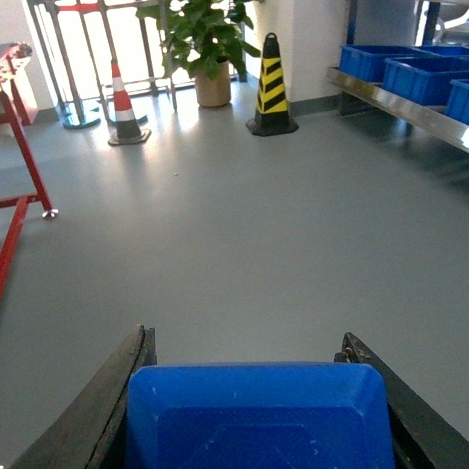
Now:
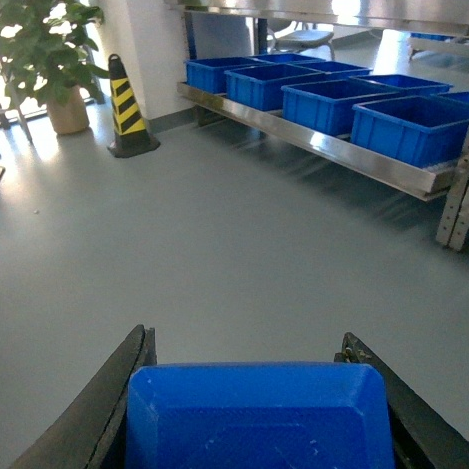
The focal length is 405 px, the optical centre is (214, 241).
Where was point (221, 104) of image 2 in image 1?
[373, 94]
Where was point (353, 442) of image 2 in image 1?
on the gripper
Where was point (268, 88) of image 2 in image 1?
[433, 81]
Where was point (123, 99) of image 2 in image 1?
[271, 78]
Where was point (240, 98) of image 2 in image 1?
[397, 89]
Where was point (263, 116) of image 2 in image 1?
[421, 111]
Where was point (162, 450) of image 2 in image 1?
on the gripper
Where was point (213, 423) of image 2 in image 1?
moved
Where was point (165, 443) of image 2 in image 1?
on the gripper
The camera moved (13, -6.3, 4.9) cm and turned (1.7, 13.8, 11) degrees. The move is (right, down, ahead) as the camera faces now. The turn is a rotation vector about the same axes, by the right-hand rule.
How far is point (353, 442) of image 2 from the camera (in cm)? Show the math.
In image 1: it moves with the camera, so can't triangulate
Depth by eye ≈ 6.2 cm
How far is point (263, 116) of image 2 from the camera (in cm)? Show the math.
In image 1: (421, 111)
Lens distortion: small
With the camera's turn undone = (421, 111) rotated by (-1.7, -13.8, -11) degrees = (285, 109)
Disparity in x = 285 - 263 = 22 px
Pixels from centre = 285 - 214 = 71 px
Depth = (focal length × move right - pixels from centre × move ahead) / disparity = (405 × 13 - 71 × 4.9) / 22 = (5265 - 347.9) / 22 = 4917.1 / 22 = 223.5 cm
